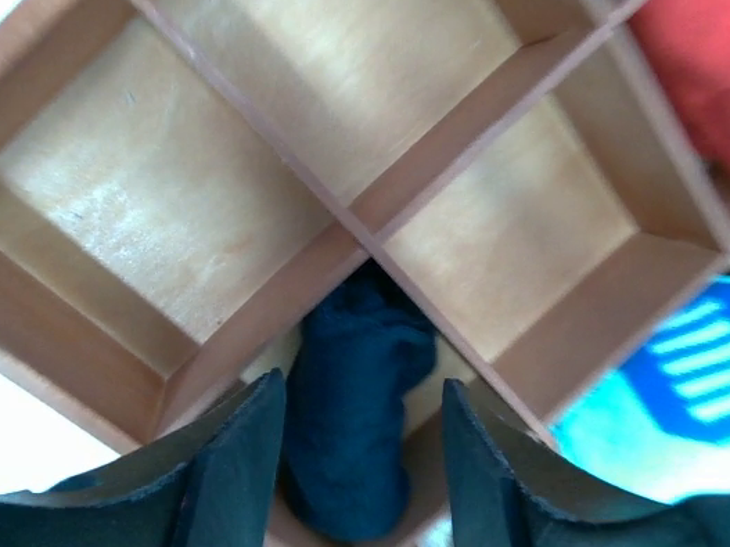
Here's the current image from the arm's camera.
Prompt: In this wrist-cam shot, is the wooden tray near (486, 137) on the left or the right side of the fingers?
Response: right

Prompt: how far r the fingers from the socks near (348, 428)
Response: around 2.2 cm

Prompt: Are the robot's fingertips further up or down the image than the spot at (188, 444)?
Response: up

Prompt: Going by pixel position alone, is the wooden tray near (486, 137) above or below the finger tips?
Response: above

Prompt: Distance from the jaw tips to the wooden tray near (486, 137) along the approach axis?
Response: around 4.7 cm

